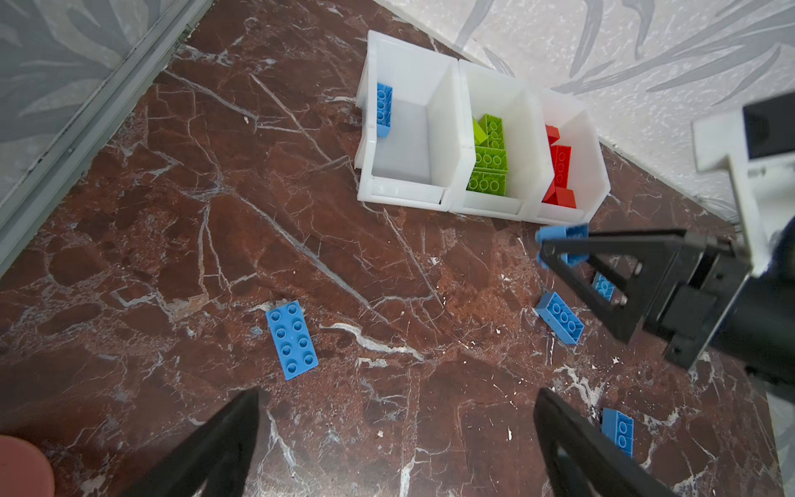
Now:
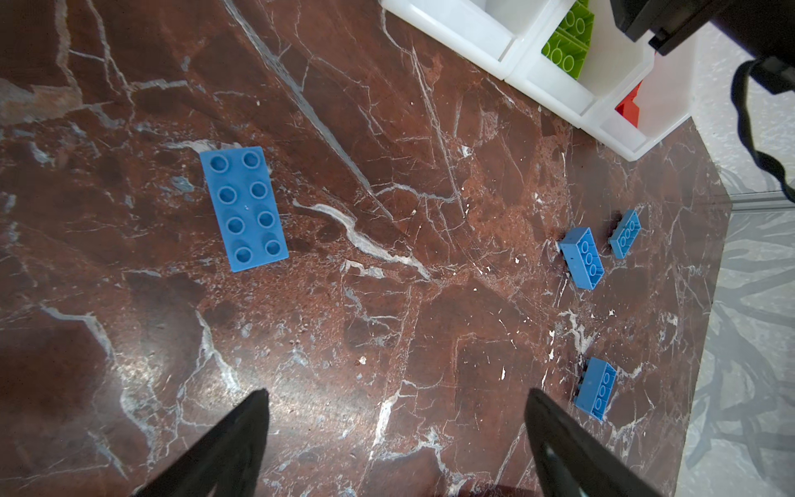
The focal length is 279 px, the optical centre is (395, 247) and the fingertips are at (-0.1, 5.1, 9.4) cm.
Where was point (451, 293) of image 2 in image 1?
[444, 368]
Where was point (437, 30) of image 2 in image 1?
[394, 201]
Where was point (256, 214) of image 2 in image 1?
[297, 341]
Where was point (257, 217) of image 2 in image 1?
[298, 343]
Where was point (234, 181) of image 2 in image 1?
[284, 324]
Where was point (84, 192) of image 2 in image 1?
[209, 347]
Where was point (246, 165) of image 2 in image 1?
[289, 313]
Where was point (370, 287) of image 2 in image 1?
[378, 375]
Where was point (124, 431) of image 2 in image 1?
out of view
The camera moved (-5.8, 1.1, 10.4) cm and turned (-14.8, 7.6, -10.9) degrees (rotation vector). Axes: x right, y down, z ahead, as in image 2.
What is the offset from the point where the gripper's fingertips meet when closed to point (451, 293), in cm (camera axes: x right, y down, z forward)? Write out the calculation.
Match in image 1: (444, 368)
Lens distortion: small
Without the rotation = (444, 368) rotated by (14.8, -7.6, 10.9) degrees = (389, 292)
Disparity in x = 389 − 451 = -62 px
Pixels from centre = 389 − 395 = -6 px
Depth = (focal length × move right − pixels from centre × move ahead) ÷ disparity = (279 × (-5.8) − (-6) × 10.4) ÷ (-62) = (-1618.2 − (-62.4)) ÷ (-62) = -1555.8 ÷ (-62) = 25.1 cm
Right of the camera ≈ 5.0 cm
Down from the camera ≈ 3.9 cm
From the fingertips = (right, down, depth) − fingertips = (5.0, 3.9, 25.1) − (-0.1, 5.1, 9.4) = (5.1, -1.2, 15.7) cm
Between the fingers? no
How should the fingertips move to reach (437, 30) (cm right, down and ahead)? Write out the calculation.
Match in image 1: (394, 201)
Lens distortion: small, but non-square pixels can throw off triangulation
Depth by eye ≈ 20.5 cm
Right of the camera ≈ 3.0 cm
Down from the camera ≈ -14.9 cm
From the fingertips = (right, down, depth) − fingertips = (3.0, -14.9, 20.5) − (-0.1, 5.1, 9.4) = (3.1, -20.0, 11.1) cm
Between the fingers? no
